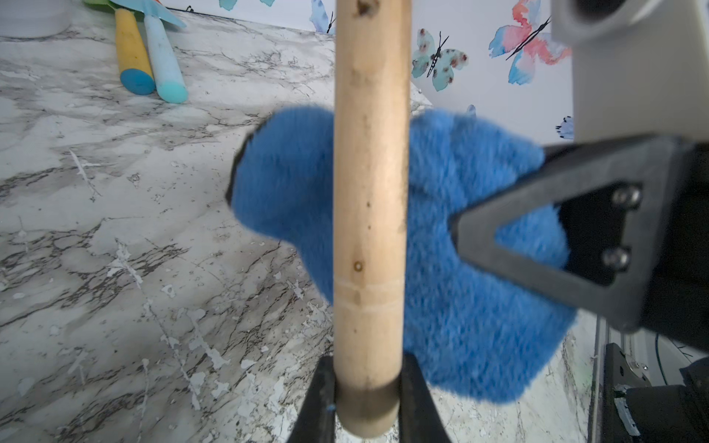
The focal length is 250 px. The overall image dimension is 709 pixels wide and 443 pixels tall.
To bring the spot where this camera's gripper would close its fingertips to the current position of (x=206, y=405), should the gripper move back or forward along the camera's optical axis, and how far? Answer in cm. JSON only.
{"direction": "forward", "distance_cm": 5.7}

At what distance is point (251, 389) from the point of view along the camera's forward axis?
0.166 m

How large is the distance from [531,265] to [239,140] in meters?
0.281

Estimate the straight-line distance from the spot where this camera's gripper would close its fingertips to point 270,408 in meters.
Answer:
0.111

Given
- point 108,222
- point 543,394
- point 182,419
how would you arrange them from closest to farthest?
point 182,419 < point 108,222 < point 543,394

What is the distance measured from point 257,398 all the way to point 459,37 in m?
0.693

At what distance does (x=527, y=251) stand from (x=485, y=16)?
0.622 meters

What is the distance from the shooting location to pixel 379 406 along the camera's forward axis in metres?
0.073

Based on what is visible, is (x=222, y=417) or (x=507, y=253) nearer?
(x=507, y=253)

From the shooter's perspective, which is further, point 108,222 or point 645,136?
point 108,222

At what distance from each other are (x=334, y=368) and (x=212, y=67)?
368 mm

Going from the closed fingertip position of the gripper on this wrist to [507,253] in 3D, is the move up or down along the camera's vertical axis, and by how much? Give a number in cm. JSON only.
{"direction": "up", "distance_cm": 4.2}

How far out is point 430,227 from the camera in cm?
8.4

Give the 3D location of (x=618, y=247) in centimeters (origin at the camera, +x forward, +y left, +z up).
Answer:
(8.3, -8.8, -0.7)

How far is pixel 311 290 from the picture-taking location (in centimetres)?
21.9

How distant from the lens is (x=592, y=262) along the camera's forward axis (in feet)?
0.295

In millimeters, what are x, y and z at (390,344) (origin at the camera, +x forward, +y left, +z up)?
(71, -9, -32)

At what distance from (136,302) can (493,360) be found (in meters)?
0.208

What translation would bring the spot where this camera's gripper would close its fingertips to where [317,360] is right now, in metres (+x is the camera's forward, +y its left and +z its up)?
(0.097, 0.032, -0.047)

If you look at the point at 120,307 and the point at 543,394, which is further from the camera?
the point at 543,394

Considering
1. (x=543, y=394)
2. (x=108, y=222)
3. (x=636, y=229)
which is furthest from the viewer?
(x=543, y=394)

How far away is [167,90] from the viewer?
0.241 metres

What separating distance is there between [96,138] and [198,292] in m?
0.153

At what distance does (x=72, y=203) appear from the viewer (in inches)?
6.90

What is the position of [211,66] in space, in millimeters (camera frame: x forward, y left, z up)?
(311, 184, 186)

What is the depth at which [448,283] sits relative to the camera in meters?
0.086

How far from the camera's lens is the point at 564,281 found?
8.8cm
